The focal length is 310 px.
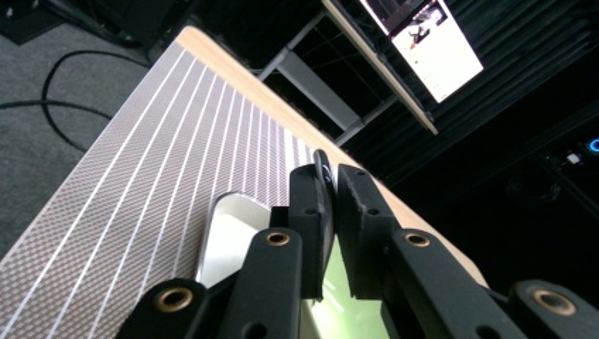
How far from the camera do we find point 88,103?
101.4 cm

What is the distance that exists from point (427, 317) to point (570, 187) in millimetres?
1737

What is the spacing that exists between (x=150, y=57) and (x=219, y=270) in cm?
149.2

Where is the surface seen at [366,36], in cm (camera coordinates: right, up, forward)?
(40.2, 78.0, 178.8)

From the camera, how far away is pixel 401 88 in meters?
1.699

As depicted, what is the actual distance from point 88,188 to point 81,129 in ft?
3.200

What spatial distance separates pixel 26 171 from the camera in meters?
0.760

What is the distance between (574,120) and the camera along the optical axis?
139.2 cm

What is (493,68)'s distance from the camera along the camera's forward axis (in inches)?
86.50

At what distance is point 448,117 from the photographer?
95.01 inches

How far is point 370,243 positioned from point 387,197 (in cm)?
47.5

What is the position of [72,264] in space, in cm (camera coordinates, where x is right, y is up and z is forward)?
(-9.7, -4.1, 13.0)

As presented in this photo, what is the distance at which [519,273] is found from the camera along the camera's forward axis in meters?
1.354

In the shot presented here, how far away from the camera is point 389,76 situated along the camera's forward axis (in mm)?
1562

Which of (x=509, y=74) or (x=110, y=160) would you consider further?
(x=509, y=74)

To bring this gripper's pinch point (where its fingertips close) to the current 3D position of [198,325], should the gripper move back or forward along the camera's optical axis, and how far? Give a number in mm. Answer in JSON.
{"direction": "back", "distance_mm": 64}

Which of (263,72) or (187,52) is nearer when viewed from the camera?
(187,52)

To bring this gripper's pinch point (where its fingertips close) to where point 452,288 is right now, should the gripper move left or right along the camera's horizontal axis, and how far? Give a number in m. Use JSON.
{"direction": "right", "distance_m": 0.017}

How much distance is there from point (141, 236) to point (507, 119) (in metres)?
1.676

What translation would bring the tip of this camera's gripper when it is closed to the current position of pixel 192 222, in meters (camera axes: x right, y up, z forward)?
(-0.076, -0.027, 0.078)

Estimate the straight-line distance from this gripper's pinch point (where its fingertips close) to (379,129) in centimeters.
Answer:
247.3

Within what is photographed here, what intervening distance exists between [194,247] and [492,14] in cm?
247.9

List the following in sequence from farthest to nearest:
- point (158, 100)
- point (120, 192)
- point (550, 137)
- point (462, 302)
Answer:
point (550, 137) → point (158, 100) → point (120, 192) → point (462, 302)

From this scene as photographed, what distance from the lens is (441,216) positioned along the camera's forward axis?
5.554 ft

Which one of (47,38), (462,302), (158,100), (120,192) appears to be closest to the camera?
(462,302)

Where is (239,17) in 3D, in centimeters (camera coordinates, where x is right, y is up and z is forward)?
(-37.5, 96.9, 194.9)

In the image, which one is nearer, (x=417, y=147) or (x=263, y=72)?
(x=263, y=72)
